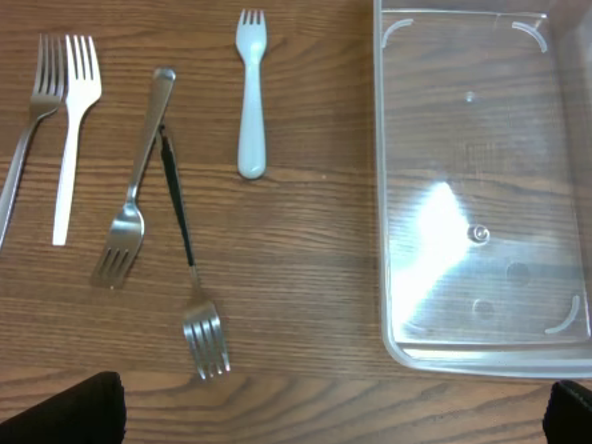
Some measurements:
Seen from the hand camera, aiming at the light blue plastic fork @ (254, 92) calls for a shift up.
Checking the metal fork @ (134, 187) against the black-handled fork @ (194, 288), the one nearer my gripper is the black-handled fork.
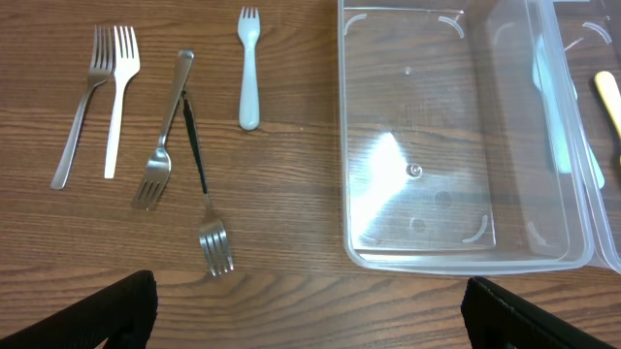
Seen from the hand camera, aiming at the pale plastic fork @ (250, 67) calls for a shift up.
